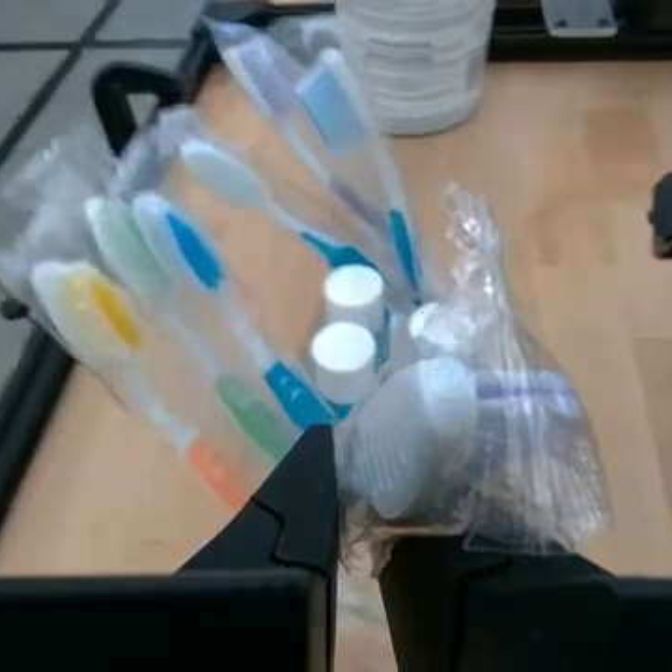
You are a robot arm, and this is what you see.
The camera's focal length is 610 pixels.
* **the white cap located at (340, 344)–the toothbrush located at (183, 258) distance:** 0.077 meters.
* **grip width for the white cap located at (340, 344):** 0.021 meters.
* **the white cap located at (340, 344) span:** 0.029 meters.
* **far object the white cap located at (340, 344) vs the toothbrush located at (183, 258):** The white cap.
